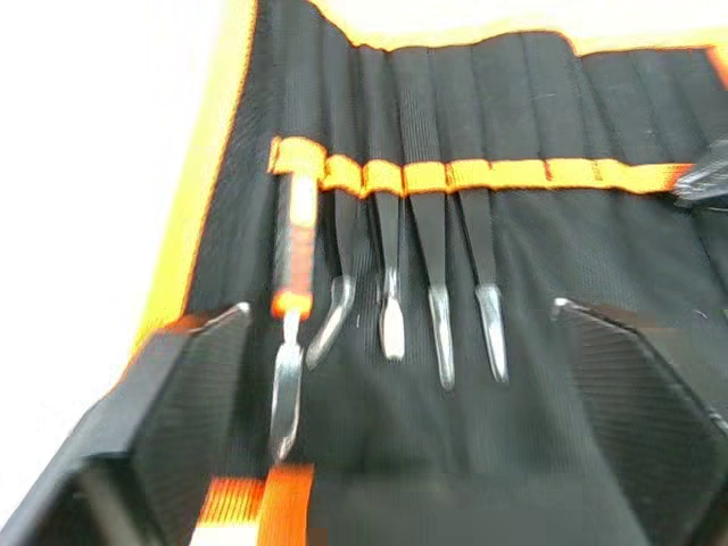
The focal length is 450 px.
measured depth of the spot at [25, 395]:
11.7 centimetres
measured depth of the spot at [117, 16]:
18.1 centimetres
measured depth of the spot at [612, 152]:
15.1 centimetres
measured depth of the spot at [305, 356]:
11.5 centimetres
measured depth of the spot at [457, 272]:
13.2 centimetres
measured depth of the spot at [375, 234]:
13.5 centimetres
